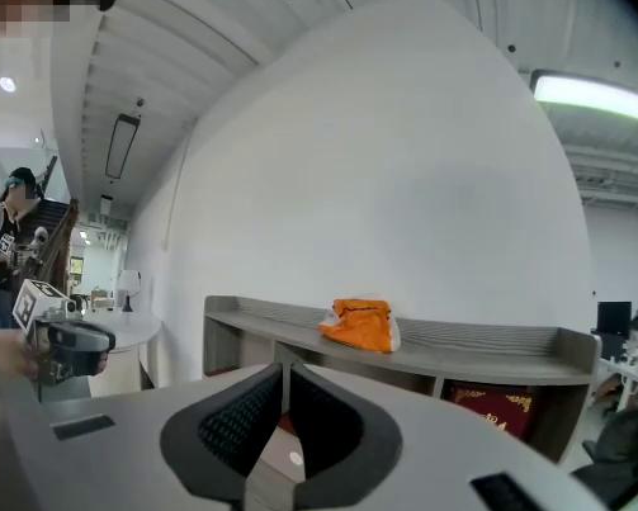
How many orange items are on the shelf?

One

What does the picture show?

A gripper's dark fingers over a pale table, facing a grey shelf with an orange item in a clear wrapper on it.

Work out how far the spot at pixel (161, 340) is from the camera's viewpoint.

1032 millimetres

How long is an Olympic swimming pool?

An Olympic swimming pool is 50 metres long.

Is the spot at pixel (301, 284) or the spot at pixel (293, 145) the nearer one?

the spot at pixel (301, 284)

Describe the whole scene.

A wide-angle view shows a white-walled indoor space with a pale table in front and a low grey shelf unit behind it. An orange item sits on the shelf, and a dark red item with gold markings is in a compartment below. At the left, a person in a dark cap stands near a staircase, and a hand holds a device with a black-and-white marker.

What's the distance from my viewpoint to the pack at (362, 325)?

331 millimetres

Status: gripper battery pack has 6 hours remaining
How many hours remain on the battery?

6 hours

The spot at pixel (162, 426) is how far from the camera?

30 millimetres

